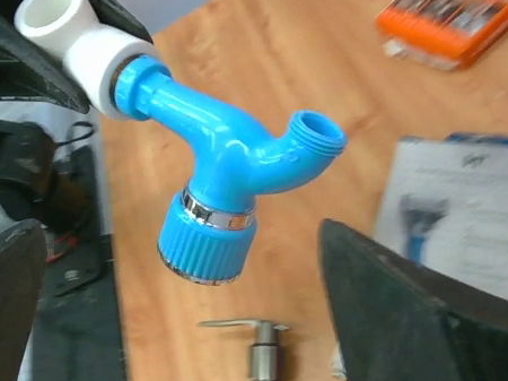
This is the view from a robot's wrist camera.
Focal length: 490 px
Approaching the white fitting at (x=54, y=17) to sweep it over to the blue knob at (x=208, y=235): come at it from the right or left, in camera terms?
Left

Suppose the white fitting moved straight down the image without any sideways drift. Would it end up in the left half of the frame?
Yes

